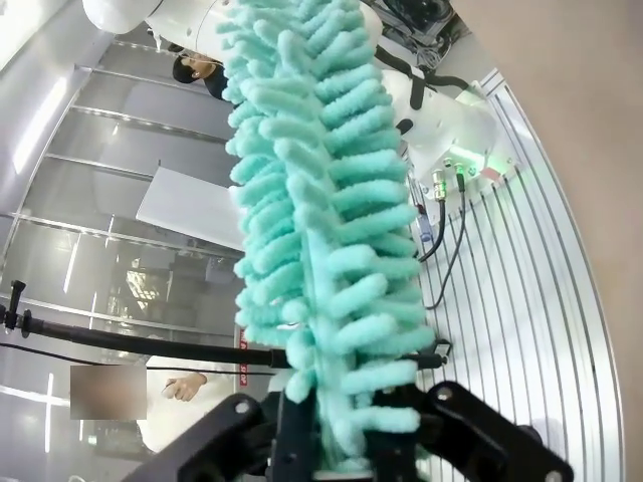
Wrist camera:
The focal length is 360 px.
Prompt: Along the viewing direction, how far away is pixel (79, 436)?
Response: 181 cm

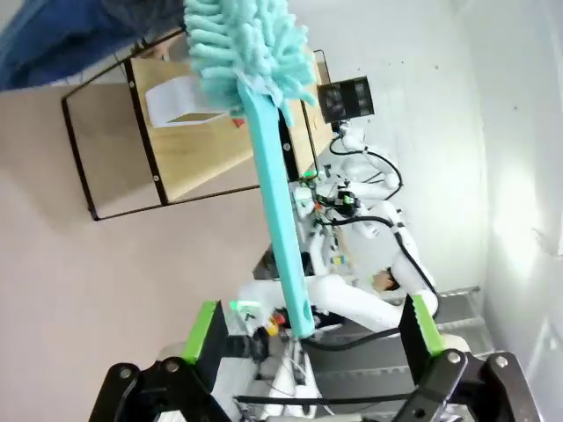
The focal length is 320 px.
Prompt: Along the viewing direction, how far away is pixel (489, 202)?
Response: 311 cm

